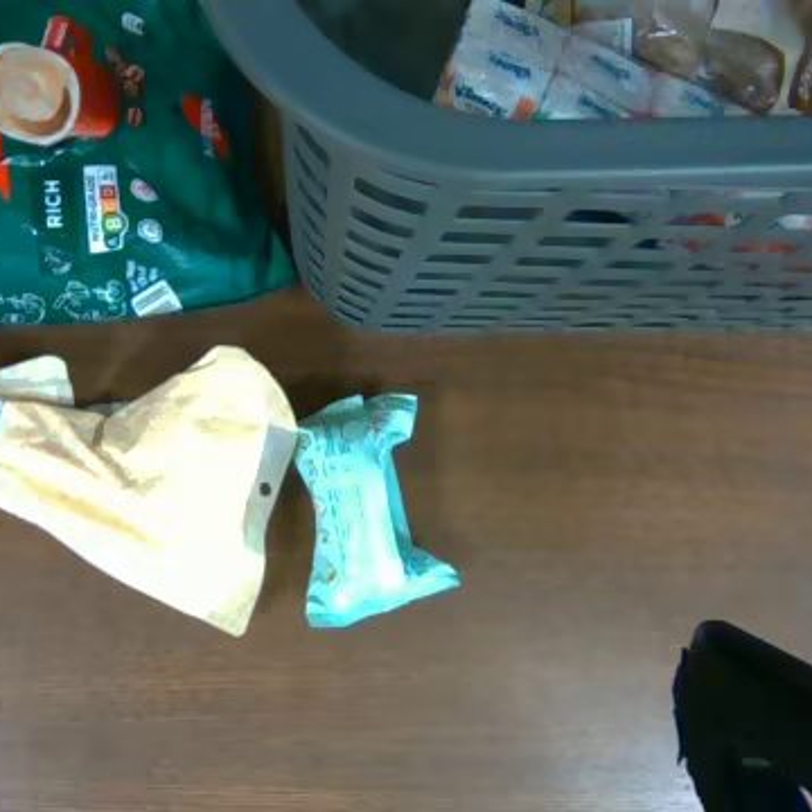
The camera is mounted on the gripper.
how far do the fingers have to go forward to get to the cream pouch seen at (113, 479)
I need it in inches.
10.0 inches
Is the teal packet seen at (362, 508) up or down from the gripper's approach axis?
down
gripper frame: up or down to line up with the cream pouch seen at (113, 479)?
down
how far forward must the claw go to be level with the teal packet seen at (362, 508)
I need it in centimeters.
24.5 centimeters
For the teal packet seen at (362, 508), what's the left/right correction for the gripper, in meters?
0.016 meters to the right
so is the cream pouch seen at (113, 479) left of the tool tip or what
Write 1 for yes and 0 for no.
1
